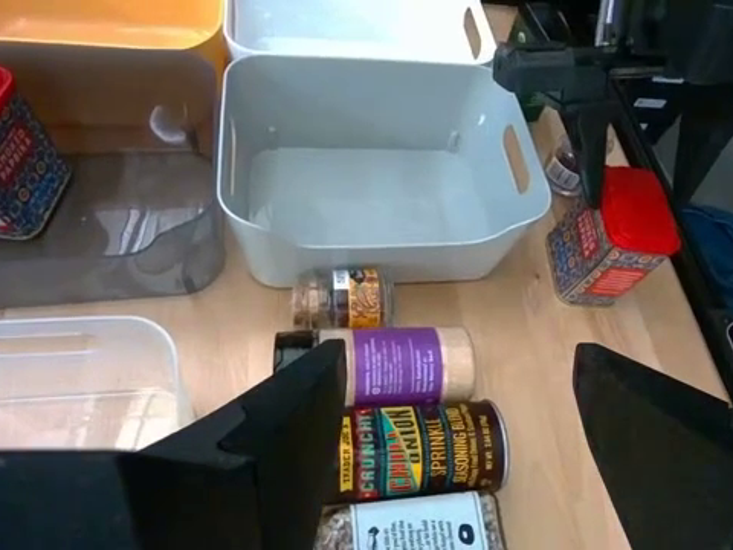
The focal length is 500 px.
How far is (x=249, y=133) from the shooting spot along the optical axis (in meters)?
0.36

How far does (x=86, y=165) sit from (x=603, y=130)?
0.34 m

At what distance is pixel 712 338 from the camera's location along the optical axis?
34.2 cm

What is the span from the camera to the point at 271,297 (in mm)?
327

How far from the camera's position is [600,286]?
0.32m

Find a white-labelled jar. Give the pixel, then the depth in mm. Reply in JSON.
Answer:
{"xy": [406, 526], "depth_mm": 227}

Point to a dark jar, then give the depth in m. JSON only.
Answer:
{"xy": [422, 449], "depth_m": 0.240}

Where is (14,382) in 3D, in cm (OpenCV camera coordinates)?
(-19.3, 5.9, 28.4)

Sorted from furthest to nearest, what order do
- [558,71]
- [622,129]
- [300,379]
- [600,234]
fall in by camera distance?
[622,129] > [600,234] > [558,71] > [300,379]

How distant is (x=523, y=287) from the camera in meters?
0.35

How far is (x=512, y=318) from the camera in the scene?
33.7 centimetres

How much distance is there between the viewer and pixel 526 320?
338 mm

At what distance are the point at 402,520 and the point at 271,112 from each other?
0.28 metres

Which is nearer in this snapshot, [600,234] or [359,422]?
[359,422]

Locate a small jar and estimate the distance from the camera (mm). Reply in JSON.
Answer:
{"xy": [341, 295], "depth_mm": 289}

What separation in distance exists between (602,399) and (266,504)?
6.1 cm

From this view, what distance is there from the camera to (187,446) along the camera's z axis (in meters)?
0.06

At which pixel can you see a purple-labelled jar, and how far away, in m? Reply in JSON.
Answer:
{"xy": [397, 364], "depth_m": 0.264}

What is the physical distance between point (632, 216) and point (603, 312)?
0.276ft

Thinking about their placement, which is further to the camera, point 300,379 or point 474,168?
point 474,168

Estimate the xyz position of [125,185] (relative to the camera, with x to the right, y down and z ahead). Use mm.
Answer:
(-167, -62, 357)
